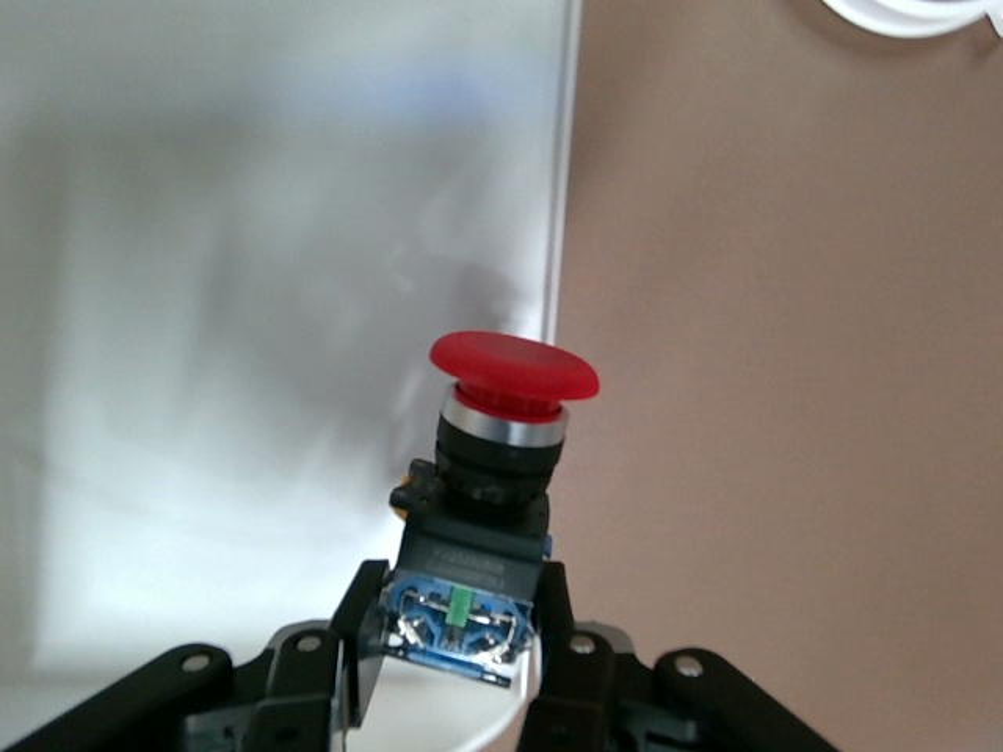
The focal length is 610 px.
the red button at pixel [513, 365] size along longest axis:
38 millimetres
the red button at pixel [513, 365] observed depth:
134 millimetres
